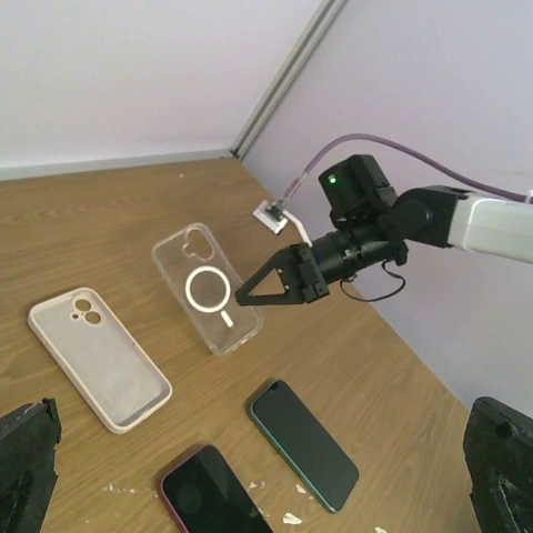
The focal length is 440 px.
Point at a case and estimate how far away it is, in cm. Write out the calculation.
Pixel: (108, 366)
Edge pixels: (54, 297), (147, 416)
Size in the image = sqrt((147 - 54)^2 + (416 - 297)^2) = 151 px
Actual size: about 15.4 cm
Distance = focal length * actual size / size in the image = 440 * 15.4 / 151 = 44.9 cm
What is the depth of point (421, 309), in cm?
78.3
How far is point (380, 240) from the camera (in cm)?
50.3
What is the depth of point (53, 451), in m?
0.096
